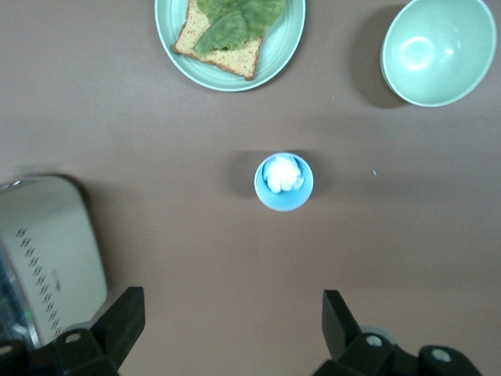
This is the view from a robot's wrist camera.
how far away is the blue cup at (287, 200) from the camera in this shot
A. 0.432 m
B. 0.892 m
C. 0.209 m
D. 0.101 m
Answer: A
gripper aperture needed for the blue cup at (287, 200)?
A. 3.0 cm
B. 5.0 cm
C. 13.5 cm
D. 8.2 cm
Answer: D
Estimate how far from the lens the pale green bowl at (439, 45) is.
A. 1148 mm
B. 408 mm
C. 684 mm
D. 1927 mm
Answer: B
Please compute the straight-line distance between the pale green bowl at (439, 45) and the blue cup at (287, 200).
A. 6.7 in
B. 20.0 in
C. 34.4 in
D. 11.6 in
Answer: D
